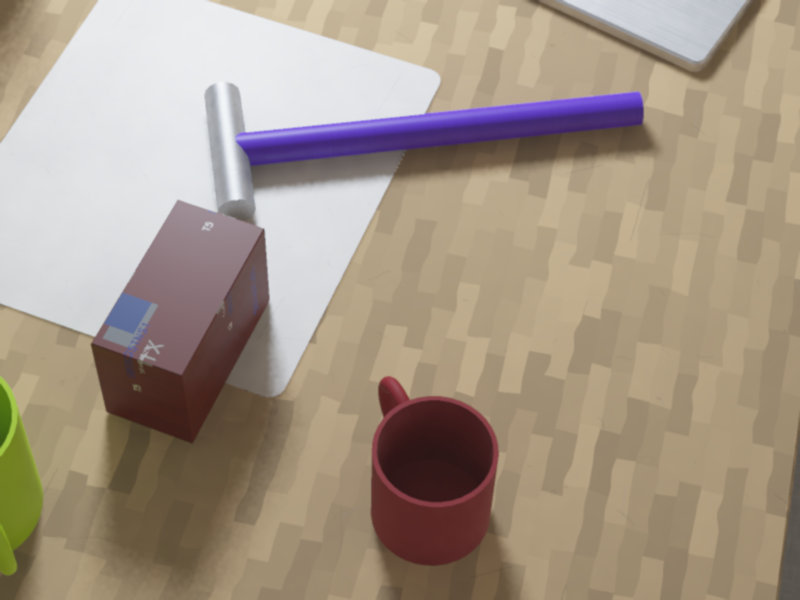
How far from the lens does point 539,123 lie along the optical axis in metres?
1.250

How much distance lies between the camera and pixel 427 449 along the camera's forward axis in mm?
1098

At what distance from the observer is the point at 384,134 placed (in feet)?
4.059

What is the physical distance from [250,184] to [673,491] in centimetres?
36.4

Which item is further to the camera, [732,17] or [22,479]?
[732,17]

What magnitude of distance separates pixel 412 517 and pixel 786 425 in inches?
10.86

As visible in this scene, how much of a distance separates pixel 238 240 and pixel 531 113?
26.4 cm

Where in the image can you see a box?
[182, 320]

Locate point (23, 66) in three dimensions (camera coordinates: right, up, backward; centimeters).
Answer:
(-28.5, 17.7, -129.9)

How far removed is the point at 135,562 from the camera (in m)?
1.068

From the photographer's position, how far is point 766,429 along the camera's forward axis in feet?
3.714

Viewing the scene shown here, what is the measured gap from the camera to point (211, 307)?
1076 mm

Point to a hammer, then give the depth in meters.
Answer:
(386, 134), 1.237 meters

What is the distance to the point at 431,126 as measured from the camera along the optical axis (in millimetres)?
1241

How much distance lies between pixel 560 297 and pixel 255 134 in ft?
0.814

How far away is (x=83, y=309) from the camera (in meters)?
1.173

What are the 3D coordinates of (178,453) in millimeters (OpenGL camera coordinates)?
(-143, -99, -1112)

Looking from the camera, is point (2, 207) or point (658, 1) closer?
point (2, 207)

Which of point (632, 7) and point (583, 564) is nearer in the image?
point (583, 564)
